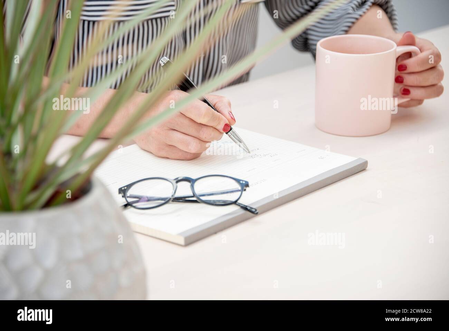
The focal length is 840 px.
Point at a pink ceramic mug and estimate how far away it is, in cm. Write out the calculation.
Pixel: (356, 84)
Edge pixels: (345, 135), (366, 35)
Size in the image = √((366 − 345)² + (135 − 35)²) = 102 px
Physical size ≈ 11.8 cm
Depth = focal length × physical size ÷ size in the image = 840 × 11.8 ÷ 102 = 97.2 cm
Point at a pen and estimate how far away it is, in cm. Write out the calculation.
Pixel: (191, 86)
Edge pixels: (161, 58), (248, 152)
Size in the image = √((248 − 161)² + (152 − 58)²) = 128 px
Physical size ≈ 14.0 cm
Depth = focal length × physical size ÷ size in the image = 840 × 14.0 ÷ 128 = 91.9 cm
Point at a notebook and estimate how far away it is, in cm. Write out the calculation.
Pixel: (226, 158)
Edge pixels: (113, 196), (367, 162)
Size in the image = √((367 − 113)² + (196 − 162)²) = 256 px
Physical size ≈ 26.1 cm
Depth = focal length × physical size ÷ size in the image = 840 × 26.1 ÷ 256 = 85.6 cm
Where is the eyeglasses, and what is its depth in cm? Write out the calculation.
Pixel: (198, 186)
Edge pixels: (118, 193), (249, 185)
Size in the image = √((249 − 118)² + (193 − 185)²) = 131 px
Physical size ≈ 12.6 cm
Depth = focal length × physical size ÷ size in the image = 840 × 12.6 ÷ 131 = 80.8 cm
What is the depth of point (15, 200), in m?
0.544
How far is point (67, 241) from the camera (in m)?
0.545
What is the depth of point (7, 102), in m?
0.545
